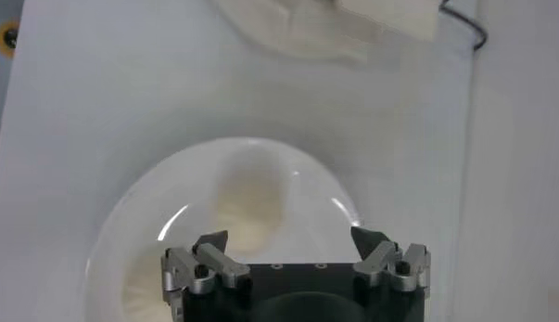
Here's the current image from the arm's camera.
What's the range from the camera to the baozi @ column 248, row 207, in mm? 354 mm
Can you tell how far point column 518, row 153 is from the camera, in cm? 42.1 cm
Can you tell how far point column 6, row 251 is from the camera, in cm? 27.5 cm
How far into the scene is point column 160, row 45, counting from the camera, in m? 0.330 m
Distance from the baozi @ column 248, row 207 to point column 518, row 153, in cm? 37.8 cm
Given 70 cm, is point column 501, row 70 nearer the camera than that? yes
